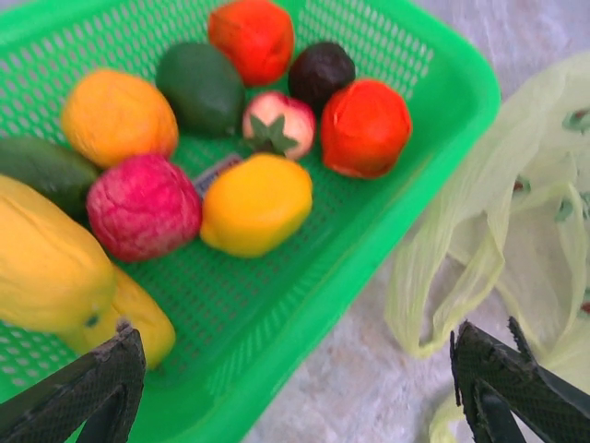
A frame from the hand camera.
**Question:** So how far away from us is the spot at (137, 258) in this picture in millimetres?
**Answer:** 229

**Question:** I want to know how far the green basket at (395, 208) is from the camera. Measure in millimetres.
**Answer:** 204

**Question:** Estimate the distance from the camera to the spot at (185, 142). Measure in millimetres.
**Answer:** 309

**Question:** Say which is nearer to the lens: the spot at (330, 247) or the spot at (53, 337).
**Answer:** spot at (53, 337)

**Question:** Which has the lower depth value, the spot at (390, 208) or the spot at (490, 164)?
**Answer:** spot at (390, 208)

